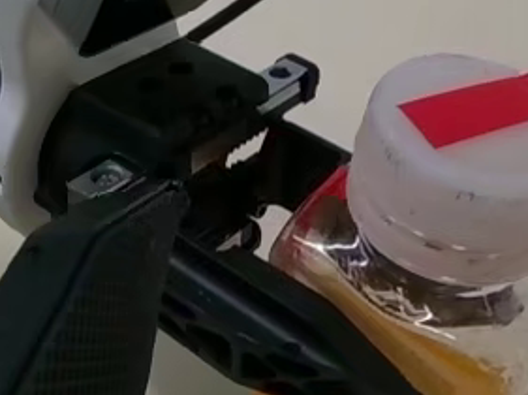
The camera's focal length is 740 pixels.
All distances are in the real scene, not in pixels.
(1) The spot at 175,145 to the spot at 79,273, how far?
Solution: 10.3 centimeters.
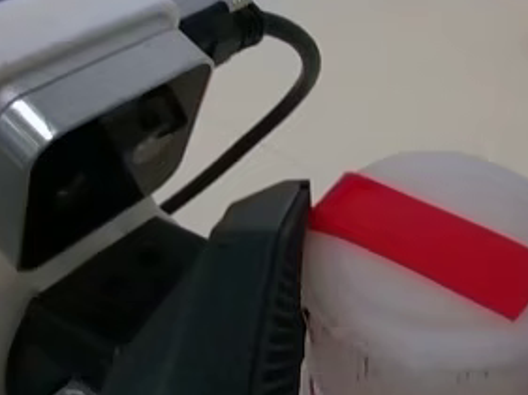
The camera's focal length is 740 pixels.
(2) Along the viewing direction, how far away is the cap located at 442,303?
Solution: 8.3 centimeters.
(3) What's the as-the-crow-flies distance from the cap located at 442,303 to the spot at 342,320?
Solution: 1.2 centimeters.
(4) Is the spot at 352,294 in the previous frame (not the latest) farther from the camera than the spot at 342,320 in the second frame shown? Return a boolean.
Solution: True
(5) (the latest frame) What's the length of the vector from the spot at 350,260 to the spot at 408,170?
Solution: 1.7 centimeters.
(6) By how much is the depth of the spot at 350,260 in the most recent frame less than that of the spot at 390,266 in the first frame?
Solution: 4.4 centimeters.
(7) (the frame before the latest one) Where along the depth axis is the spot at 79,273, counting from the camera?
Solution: 7.3 centimeters.
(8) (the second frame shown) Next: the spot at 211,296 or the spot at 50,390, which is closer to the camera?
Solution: The spot at 211,296.
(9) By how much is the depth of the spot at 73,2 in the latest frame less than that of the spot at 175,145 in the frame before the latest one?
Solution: 4.4 centimeters.
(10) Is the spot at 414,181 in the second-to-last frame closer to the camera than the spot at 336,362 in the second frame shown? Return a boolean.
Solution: False
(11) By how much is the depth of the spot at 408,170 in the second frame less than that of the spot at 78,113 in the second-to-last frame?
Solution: 8.6 centimeters.
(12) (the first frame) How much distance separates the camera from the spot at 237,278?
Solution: 14.1 centimeters.
